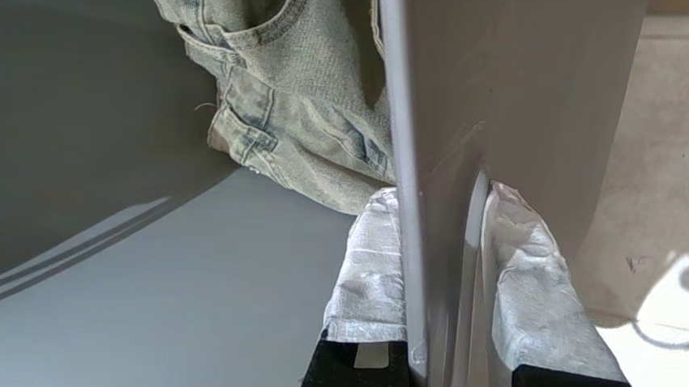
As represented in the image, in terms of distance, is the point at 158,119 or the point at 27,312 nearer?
the point at 27,312

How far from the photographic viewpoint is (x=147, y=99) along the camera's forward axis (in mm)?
404

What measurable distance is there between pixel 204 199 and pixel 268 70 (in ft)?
0.465

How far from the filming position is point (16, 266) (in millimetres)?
341

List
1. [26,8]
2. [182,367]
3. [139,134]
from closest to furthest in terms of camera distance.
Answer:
1. [182,367]
2. [26,8]
3. [139,134]

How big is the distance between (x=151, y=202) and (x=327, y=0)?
20.3 centimetres

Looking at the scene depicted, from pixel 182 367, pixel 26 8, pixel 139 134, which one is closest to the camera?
pixel 182 367

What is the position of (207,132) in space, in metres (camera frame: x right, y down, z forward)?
(-0.112, -0.050, 0.447)

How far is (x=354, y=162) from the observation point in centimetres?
36.7

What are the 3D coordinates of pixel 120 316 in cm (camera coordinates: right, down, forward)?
(-12.6, 7.1, 30.6)

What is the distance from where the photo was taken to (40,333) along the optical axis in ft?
0.971

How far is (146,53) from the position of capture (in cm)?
39.7

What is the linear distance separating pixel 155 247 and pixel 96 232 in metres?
0.043

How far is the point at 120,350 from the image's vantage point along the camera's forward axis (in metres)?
0.284

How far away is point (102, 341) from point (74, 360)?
16mm

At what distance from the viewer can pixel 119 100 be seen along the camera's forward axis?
387 millimetres

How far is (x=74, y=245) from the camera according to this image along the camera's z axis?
0.359 meters

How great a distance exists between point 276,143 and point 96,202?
13.0 cm

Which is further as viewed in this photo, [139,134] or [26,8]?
[139,134]

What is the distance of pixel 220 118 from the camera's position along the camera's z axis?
425 mm

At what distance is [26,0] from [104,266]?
0.536ft

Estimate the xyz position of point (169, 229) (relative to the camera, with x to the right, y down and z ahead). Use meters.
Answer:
(-0.122, 0.026, 0.378)

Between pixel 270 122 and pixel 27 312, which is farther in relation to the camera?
pixel 270 122
